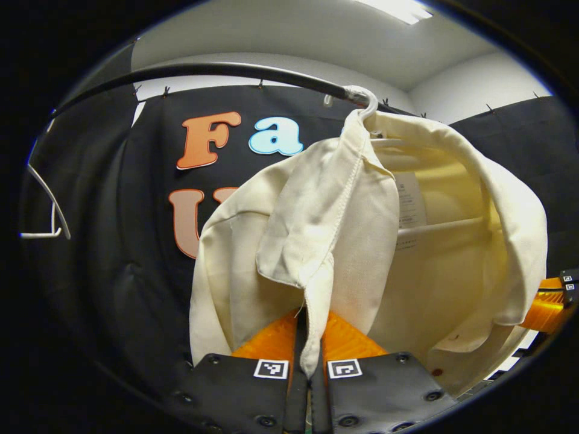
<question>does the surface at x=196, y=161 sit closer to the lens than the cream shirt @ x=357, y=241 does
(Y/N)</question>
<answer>N</answer>
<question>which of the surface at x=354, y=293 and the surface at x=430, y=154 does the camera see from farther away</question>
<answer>surface at x=430, y=154</answer>
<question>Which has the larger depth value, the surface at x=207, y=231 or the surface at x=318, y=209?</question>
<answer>surface at x=207, y=231</answer>
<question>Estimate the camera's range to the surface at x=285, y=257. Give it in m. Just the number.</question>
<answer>0.120</answer>
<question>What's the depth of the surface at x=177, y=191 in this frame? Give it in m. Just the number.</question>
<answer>0.642</answer>
